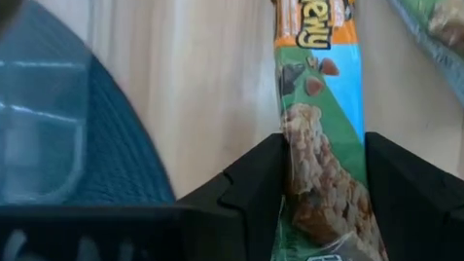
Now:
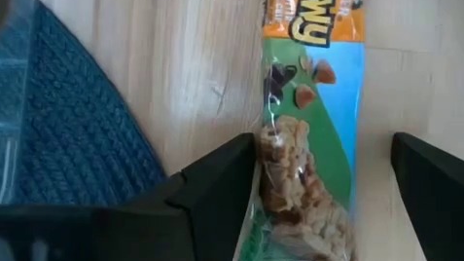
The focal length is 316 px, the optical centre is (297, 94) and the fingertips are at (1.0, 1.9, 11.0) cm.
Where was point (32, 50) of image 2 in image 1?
[87, 63]
